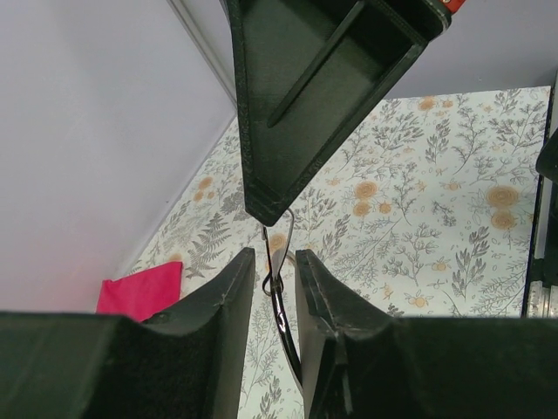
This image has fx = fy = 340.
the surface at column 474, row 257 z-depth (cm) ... 44
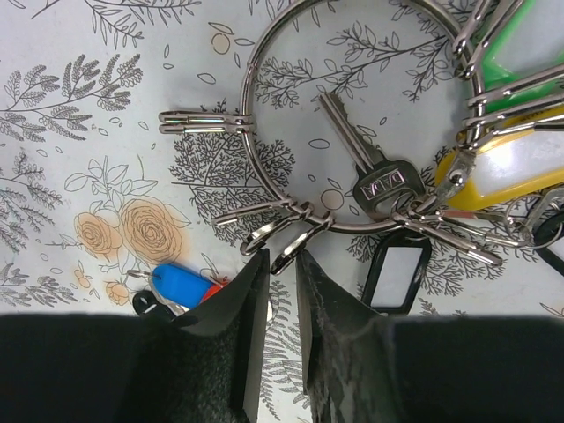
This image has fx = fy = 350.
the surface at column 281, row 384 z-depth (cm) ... 19
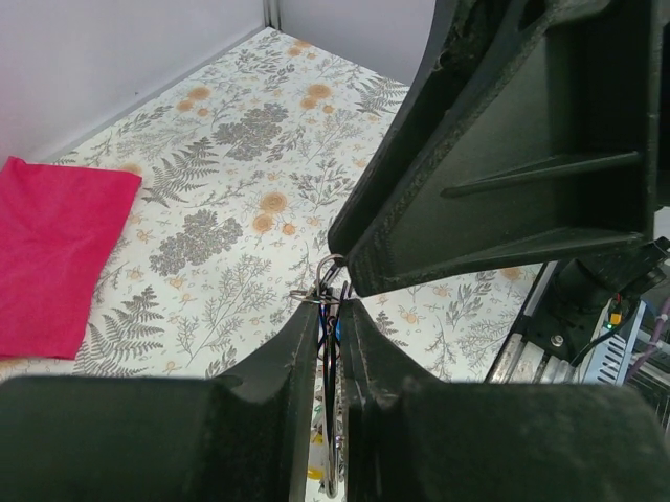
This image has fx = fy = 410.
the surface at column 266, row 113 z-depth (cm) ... 72
